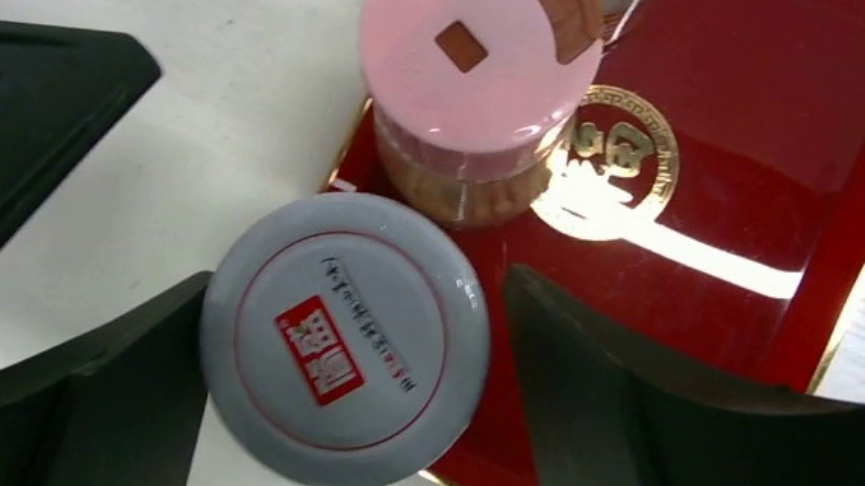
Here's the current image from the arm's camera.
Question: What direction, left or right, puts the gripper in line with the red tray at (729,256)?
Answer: Right

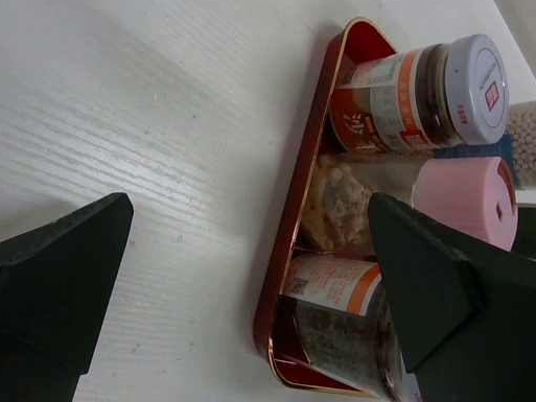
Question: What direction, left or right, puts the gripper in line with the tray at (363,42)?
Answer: Right

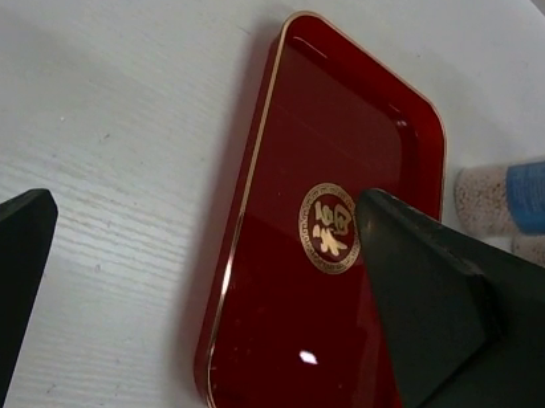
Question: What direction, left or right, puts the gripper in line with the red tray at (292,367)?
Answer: Right

